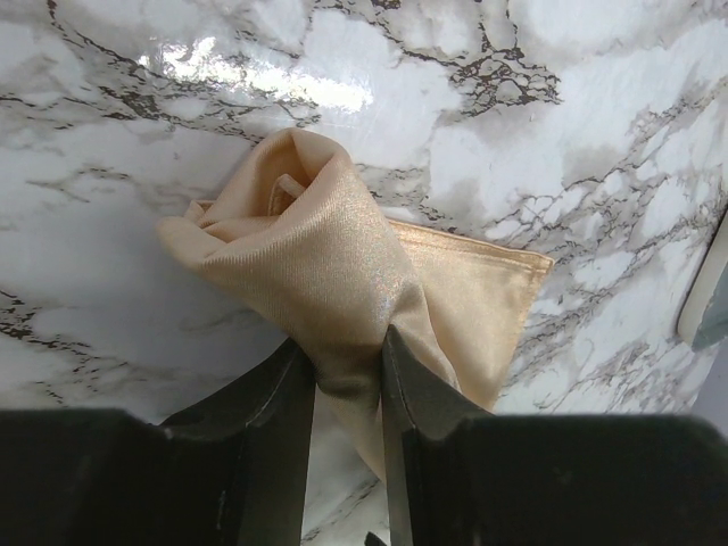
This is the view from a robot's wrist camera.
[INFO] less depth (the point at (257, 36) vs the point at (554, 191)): point at (257, 36)
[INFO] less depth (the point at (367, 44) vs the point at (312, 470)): point at (367, 44)
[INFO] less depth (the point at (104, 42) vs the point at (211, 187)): point at (104, 42)
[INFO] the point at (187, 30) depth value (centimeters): 10.3
